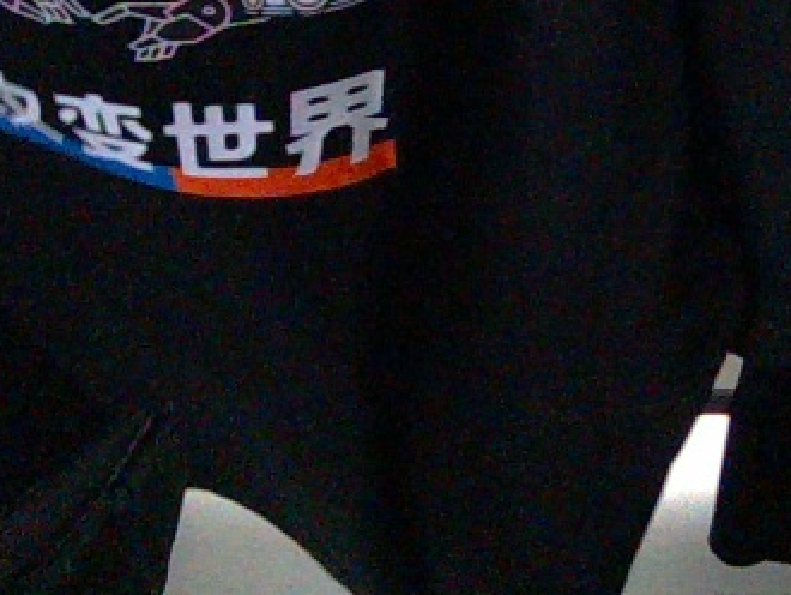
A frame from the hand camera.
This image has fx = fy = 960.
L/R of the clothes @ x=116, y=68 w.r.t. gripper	left
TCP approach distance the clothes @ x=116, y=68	19.8 cm
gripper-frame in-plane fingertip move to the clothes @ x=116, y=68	left: 11.9 cm, down: 4.3 cm
